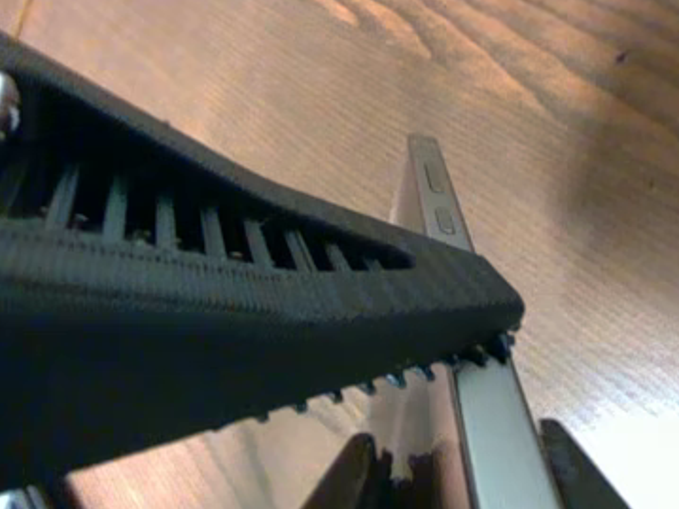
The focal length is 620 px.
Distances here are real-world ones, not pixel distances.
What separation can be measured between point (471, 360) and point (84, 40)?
577mm

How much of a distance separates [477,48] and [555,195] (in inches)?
3.38

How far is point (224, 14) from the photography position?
0.432 m

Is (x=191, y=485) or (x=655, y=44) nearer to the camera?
(x=655, y=44)

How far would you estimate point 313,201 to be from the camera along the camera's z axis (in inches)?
3.29

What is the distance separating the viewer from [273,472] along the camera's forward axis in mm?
340

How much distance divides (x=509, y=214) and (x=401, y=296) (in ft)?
0.674

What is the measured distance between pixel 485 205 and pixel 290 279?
0.221 metres

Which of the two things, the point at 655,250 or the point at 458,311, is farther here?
the point at 655,250

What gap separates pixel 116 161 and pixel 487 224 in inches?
8.31

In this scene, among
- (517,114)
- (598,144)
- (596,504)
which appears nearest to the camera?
(596,504)

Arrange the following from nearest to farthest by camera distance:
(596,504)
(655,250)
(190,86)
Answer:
1. (596,504)
2. (655,250)
3. (190,86)

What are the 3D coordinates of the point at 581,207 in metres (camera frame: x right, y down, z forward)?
(0.099, -0.019, 0.238)

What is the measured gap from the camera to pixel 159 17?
487 millimetres

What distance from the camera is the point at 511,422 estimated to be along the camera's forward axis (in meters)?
0.069

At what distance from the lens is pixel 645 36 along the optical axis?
0.229 m

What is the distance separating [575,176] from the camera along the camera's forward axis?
24.2cm

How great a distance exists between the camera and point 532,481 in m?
0.063

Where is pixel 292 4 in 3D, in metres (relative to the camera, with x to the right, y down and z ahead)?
(-0.027, -0.152, 0.383)

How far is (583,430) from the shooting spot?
8.89 inches

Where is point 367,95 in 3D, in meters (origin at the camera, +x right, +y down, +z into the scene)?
(0.016, -0.085, 0.330)

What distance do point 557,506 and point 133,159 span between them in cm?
6.2
